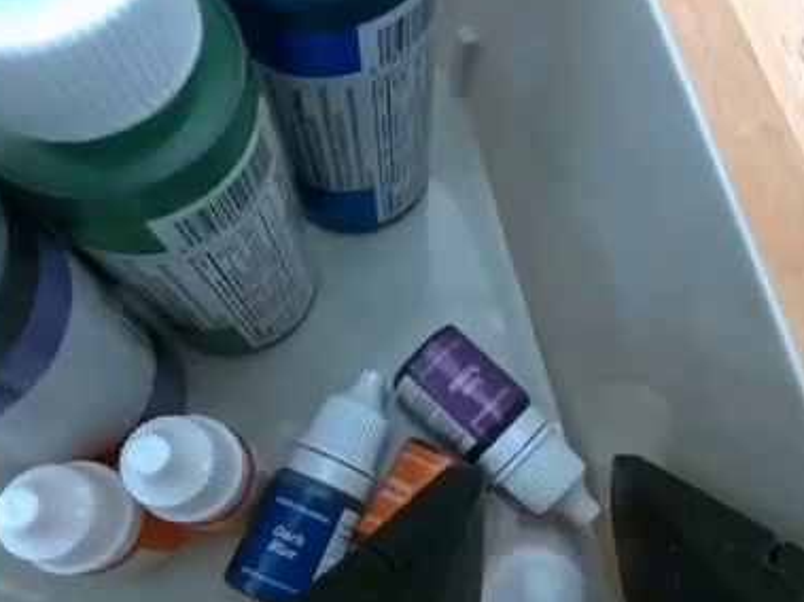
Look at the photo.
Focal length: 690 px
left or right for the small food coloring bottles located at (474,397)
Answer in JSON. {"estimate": "left"}
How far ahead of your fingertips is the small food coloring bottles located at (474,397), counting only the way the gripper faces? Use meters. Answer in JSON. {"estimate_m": 0.021}
